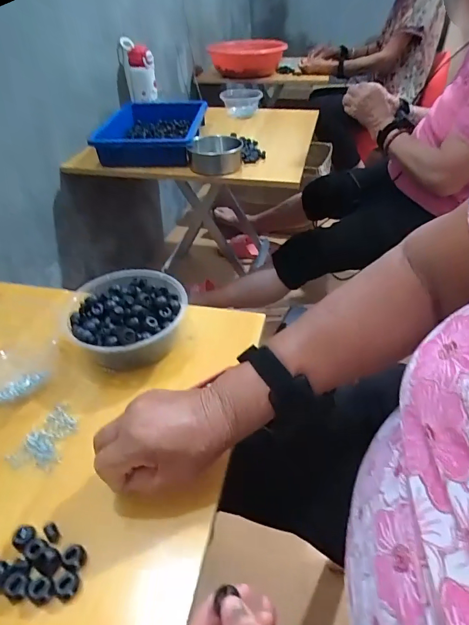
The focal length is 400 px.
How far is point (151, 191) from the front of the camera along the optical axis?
60.24 inches

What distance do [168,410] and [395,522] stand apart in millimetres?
181

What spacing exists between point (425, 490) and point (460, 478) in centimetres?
2.6

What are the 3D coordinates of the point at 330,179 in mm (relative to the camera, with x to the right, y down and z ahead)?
(308, -428, 1281)

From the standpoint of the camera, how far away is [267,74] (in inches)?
68.40

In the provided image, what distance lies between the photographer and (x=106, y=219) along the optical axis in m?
1.38

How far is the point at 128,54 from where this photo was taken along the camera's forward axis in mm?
1083

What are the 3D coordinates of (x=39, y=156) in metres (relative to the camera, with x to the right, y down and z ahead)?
(-0.630, -0.504, 1.288)

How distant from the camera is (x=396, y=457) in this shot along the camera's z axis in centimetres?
29.2

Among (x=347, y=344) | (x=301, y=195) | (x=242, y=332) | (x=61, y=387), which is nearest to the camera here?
(x=347, y=344)

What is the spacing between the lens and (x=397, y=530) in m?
0.25

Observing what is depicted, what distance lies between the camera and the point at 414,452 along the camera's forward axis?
0.22 meters

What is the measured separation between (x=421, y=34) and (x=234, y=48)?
758mm

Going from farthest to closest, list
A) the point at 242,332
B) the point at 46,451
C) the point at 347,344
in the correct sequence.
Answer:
the point at 242,332 → the point at 46,451 → the point at 347,344

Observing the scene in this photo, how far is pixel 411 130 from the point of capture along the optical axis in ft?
3.35

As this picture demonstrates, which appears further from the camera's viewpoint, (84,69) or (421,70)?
(421,70)

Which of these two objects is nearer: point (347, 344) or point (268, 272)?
point (347, 344)

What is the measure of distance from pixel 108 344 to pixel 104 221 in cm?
105.9

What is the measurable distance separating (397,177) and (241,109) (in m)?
0.56

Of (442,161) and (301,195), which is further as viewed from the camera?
(301,195)

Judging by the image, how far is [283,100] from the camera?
2187 millimetres

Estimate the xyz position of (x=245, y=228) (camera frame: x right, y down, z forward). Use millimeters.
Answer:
(43, -325, 1542)

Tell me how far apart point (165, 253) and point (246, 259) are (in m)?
0.36
